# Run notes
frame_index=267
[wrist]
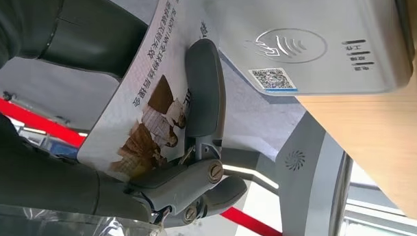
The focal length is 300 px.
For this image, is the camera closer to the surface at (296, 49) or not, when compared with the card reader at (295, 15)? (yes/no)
No
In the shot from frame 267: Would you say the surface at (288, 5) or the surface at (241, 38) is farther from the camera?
surface at (241, 38)
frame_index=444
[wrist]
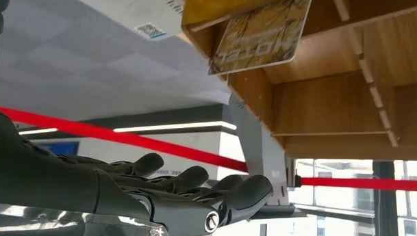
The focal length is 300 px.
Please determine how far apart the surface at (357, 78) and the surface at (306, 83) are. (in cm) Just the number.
4.3
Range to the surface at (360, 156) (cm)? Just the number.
25.4
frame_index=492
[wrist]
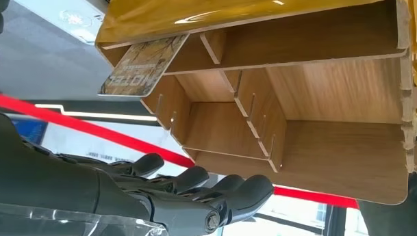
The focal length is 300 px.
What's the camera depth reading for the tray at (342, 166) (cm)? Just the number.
24.2
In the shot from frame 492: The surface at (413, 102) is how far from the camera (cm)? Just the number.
16.1
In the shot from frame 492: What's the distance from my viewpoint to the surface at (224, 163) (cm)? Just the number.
30.1
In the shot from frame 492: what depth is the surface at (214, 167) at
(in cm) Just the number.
30.6
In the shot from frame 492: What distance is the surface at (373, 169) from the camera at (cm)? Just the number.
23.0
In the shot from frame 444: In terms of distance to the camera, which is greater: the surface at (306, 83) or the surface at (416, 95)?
surface at (306, 83)
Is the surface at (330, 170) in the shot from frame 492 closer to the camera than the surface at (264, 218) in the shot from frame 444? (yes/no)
Yes
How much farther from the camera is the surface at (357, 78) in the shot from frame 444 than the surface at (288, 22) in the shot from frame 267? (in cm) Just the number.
12.0
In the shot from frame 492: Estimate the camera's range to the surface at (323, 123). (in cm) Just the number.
26.2
